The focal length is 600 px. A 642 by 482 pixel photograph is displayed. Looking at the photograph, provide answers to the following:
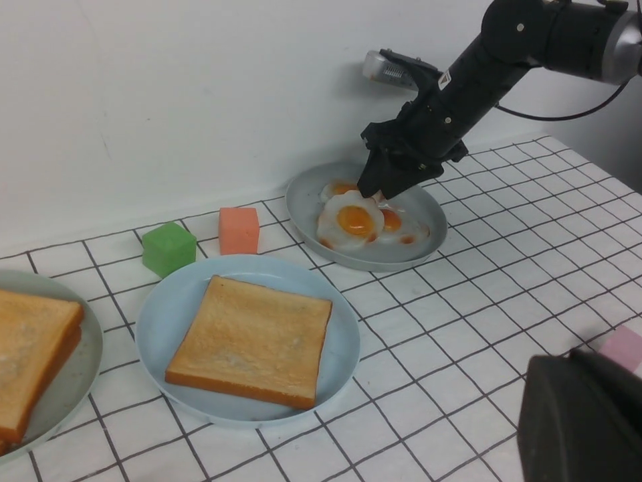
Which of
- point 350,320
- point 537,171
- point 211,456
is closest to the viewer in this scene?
point 211,456

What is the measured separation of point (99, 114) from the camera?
1.736 feet

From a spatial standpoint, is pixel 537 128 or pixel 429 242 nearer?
pixel 429 242

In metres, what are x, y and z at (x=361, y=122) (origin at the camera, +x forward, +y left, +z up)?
(0.710, -0.048, 0.139)

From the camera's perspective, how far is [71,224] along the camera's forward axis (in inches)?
22.82

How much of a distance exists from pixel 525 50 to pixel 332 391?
0.315 m

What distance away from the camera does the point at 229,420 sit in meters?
0.438

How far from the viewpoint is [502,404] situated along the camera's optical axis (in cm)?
52.1

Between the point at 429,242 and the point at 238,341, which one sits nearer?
the point at 238,341

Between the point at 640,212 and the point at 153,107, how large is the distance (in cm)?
63.2

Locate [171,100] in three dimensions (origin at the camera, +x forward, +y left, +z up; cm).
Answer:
(55.8, 13.7, 12.8)

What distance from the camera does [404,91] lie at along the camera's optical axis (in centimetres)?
71.8

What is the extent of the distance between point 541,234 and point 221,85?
1.351 ft

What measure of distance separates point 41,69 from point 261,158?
24.0 cm

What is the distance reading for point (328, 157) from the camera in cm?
71.6

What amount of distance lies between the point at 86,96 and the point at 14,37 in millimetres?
70

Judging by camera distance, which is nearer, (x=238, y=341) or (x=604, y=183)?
(x=238, y=341)

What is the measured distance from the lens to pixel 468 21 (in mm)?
708

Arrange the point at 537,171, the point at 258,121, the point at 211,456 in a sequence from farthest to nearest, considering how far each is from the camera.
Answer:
the point at 537,171 > the point at 258,121 > the point at 211,456

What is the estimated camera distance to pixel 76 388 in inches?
17.52

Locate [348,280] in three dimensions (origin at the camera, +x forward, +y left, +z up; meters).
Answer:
(0.609, -0.028, -0.040)

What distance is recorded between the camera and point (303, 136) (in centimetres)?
67.6

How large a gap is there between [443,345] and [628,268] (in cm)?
28.0
